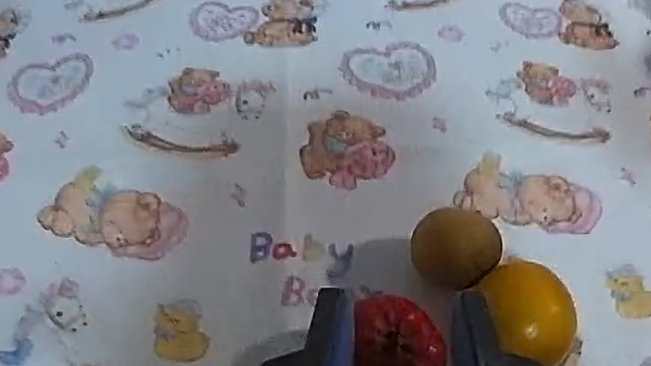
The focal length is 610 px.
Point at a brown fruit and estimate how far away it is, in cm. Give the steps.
Location: (457, 245)
Opposite edges: (423, 278), (484, 217)
Size in pixels = √((484 − 423)² + (278 − 217)²) = 86 px
Physical size ≈ 2.3 cm
Depth = focal length × physical size ÷ size in pixels = 610 × 2.3 ÷ 86 = 16.3 cm
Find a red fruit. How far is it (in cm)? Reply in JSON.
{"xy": [395, 348], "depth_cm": 13.4}
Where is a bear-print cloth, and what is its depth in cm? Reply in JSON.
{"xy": [201, 105], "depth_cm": 20.3}
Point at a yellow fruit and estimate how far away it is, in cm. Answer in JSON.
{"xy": [528, 314], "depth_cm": 13.8}
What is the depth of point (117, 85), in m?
0.205
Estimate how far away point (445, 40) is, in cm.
24.1
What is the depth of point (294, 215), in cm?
17.8
